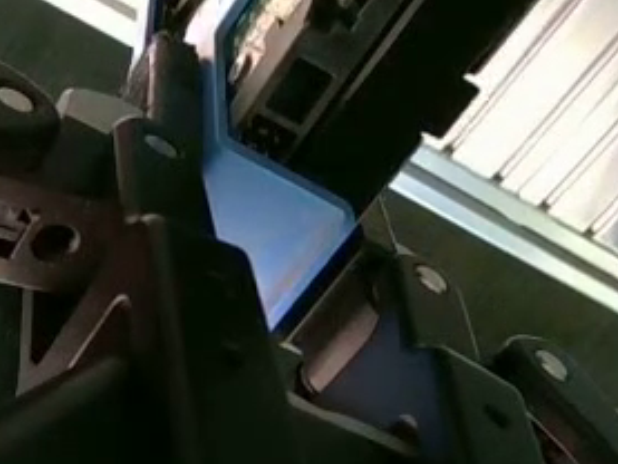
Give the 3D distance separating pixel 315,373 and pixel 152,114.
Around 4.6 centimeters
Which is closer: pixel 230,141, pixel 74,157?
Pixel 74,157
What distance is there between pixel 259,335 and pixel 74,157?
Around 3.9 centimeters
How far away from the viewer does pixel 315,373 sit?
Around 13.5 centimeters
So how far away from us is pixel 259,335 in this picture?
Around 9.1 centimeters
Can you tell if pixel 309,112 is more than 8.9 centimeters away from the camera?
Yes
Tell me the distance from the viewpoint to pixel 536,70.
Around 54.4 centimeters
